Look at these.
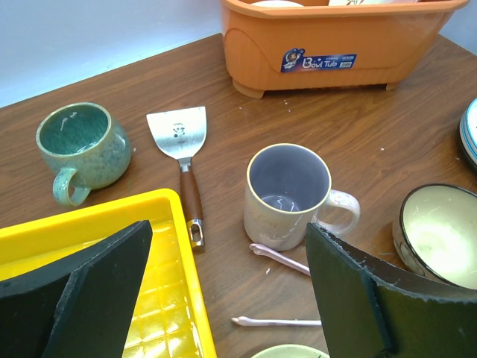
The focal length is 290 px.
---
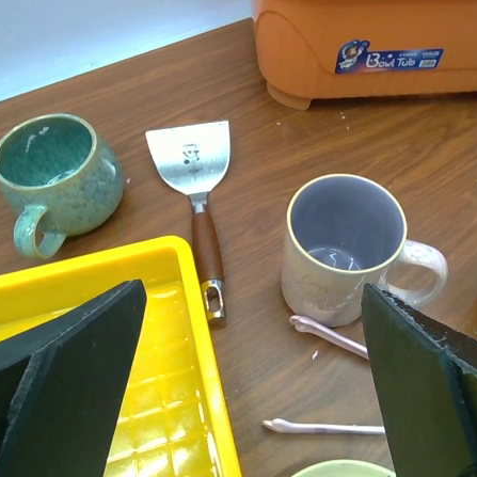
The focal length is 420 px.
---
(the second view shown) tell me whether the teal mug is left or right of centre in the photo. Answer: left
